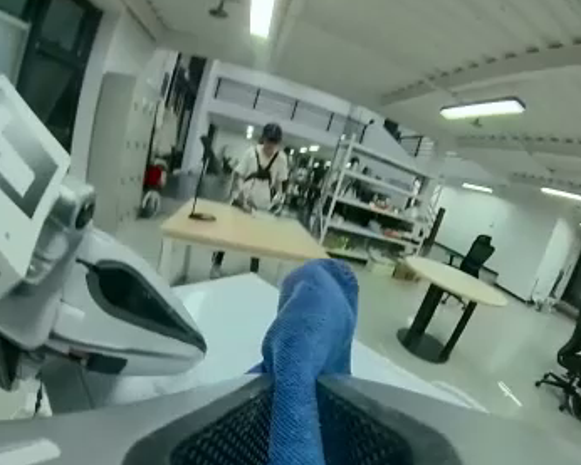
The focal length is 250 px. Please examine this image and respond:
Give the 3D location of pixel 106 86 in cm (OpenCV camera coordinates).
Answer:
(-203.7, -164.1, 226.0)

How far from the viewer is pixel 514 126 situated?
2744 millimetres

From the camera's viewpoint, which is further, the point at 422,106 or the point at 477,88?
the point at 422,106

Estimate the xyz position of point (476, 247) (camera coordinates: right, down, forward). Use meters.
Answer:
(2.903, 0.203, 3.374)

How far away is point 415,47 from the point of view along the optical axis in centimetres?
218.2

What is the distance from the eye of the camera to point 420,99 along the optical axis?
311.4cm

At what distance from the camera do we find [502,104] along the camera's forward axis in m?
1.889

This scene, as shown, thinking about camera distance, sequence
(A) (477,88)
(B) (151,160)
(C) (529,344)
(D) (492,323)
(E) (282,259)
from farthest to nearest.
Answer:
(B) (151,160) → (D) (492,323) → (C) (529,344) → (A) (477,88) → (E) (282,259)

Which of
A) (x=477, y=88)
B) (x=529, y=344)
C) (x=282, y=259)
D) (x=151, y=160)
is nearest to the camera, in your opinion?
(x=282, y=259)

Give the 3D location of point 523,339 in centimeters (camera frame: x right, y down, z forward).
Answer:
(340.8, 153.3, 265.5)

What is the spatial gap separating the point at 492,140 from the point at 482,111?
1816mm

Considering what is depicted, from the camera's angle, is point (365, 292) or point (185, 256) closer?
point (185, 256)

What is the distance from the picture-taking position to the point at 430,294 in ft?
6.318

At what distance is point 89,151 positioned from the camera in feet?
7.937

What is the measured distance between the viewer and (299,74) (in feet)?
12.496

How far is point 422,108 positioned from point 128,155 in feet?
13.500

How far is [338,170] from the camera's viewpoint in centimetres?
392.8

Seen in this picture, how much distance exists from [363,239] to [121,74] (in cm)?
444.2

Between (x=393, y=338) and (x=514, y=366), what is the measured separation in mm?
1579

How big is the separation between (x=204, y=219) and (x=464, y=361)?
2.690 m

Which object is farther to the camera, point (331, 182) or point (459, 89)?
point (331, 182)

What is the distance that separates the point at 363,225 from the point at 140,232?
360.0 centimetres

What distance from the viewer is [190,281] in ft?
7.324
